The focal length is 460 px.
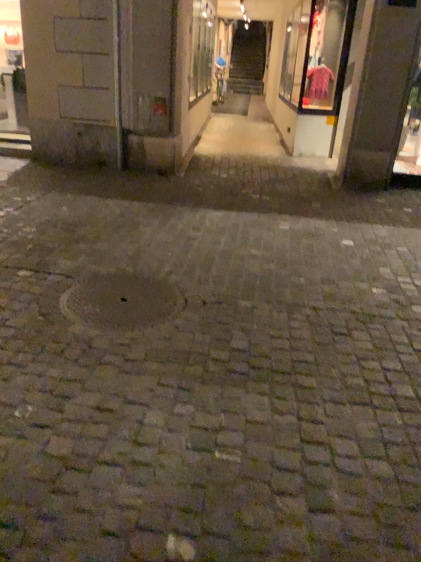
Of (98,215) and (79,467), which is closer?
(79,467)

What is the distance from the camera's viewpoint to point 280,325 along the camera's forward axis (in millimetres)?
2592

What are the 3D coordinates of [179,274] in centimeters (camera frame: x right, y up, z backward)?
(-20, 0, -314)

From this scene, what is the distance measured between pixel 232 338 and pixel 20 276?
4.78ft

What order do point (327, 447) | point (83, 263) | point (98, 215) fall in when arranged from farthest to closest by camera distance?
1. point (98, 215)
2. point (83, 263)
3. point (327, 447)

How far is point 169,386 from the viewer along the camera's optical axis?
2006 mm

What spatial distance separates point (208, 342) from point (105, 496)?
1026 millimetres

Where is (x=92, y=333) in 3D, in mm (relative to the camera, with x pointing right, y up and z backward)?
(-599, -299, -2361)

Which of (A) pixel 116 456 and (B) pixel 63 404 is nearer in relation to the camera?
(A) pixel 116 456

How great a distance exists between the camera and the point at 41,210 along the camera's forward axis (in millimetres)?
4141

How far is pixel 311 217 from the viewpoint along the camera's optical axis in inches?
175

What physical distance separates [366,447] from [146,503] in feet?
2.76

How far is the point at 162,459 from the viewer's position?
5.31 feet

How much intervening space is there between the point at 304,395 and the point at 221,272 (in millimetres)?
1344

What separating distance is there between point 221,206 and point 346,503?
134 inches

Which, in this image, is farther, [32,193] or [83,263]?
[32,193]

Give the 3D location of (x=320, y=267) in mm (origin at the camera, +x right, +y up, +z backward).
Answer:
(804, 51, -3371)

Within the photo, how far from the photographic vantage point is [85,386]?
6.41 feet

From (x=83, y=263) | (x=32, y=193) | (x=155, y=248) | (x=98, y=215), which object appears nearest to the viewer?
(x=83, y=263)

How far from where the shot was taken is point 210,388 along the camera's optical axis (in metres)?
2.02

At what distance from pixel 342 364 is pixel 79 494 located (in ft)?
4.46

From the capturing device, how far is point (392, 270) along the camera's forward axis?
11.2 ft

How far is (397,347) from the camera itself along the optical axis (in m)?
2.46
